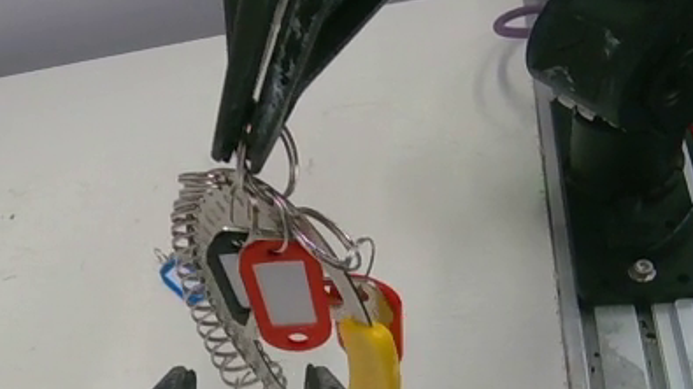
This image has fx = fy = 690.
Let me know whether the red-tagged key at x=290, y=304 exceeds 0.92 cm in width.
yep
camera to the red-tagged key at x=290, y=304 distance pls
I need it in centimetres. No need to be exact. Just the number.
19
